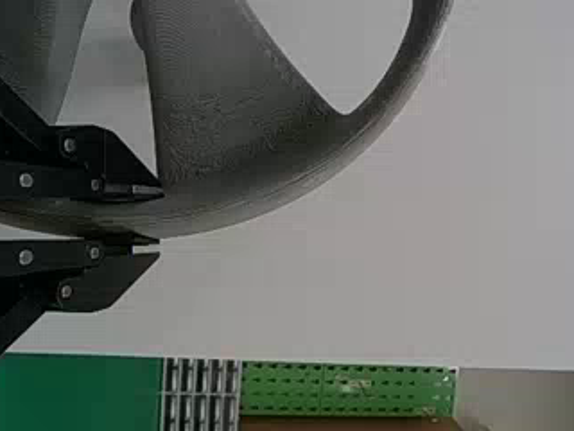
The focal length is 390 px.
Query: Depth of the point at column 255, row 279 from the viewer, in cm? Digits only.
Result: 38.5
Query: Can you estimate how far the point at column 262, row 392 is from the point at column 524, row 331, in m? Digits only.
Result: 1.055
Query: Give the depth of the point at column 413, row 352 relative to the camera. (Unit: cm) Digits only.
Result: 39.7
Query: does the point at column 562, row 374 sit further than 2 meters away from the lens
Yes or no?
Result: no
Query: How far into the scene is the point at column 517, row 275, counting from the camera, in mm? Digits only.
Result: 398
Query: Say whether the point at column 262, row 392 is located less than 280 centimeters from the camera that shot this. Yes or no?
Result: yes
